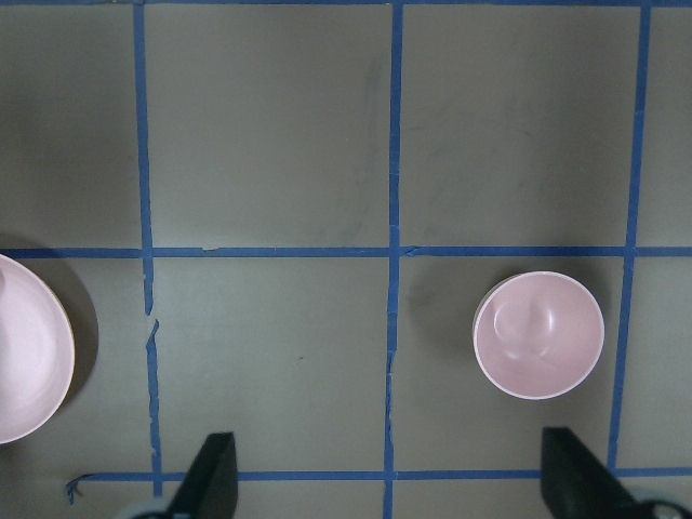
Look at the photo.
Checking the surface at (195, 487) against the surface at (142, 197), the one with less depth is the surface at (195, 487).
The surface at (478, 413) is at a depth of fifty-two centimetres.
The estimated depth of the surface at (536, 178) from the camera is forty-nine centimetres.
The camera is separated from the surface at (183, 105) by forty-eight centimetres.
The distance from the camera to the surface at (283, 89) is forty-eight centimetres.
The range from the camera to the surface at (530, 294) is fifty centimetres.
